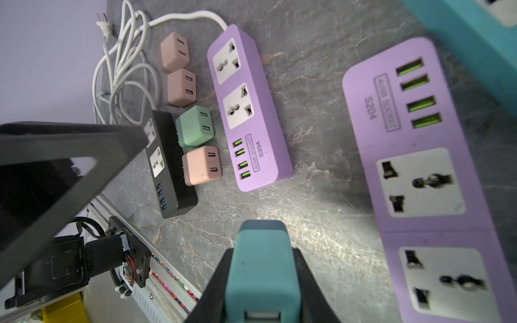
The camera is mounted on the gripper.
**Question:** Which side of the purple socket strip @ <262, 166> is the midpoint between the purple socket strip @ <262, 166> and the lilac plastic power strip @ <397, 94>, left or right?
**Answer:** right

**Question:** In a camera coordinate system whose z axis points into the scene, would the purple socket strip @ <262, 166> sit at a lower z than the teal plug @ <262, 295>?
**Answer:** no

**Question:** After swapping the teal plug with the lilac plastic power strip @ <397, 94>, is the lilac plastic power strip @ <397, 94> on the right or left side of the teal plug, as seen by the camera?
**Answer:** left

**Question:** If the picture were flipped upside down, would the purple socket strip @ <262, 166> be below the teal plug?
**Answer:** yes

